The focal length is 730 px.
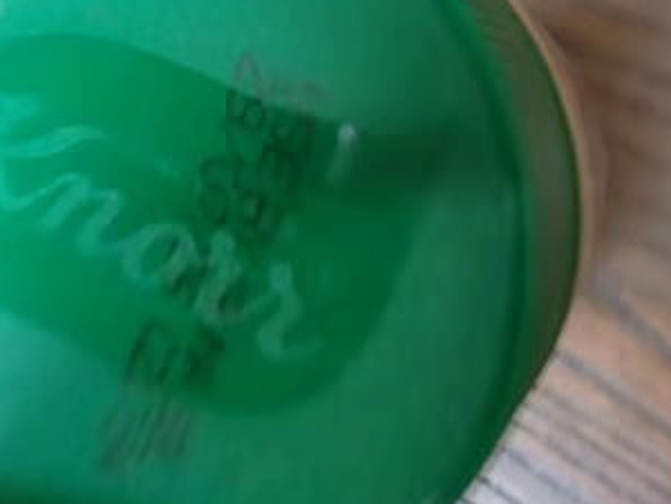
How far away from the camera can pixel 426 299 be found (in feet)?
0.172

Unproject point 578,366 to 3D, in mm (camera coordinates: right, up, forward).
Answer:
(44, -21, 130)

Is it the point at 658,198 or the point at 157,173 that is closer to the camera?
the point at 157,173

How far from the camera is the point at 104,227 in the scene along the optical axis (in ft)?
0.192

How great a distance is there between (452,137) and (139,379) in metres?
0.030

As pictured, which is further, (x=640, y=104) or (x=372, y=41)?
(x=640, y=104)

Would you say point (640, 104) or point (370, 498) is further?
point (640, 104)

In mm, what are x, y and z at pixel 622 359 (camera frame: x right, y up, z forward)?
(51, -19, 127)

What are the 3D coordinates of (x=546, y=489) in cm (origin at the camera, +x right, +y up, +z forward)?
(4.0, -4.4, 13.7)

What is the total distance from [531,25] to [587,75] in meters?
0.013

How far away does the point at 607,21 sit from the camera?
11.8 centimetres

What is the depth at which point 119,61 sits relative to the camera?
57mm

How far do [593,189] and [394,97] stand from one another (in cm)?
8.1

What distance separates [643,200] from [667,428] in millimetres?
41

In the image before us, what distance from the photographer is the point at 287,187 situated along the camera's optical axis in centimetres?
5.5

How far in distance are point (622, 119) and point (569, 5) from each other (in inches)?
0.87

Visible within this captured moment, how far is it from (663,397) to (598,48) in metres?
0.062

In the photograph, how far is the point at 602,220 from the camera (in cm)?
12.4

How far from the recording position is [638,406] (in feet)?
0.418

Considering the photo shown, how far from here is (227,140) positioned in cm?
5.6

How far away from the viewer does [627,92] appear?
11.9 cm
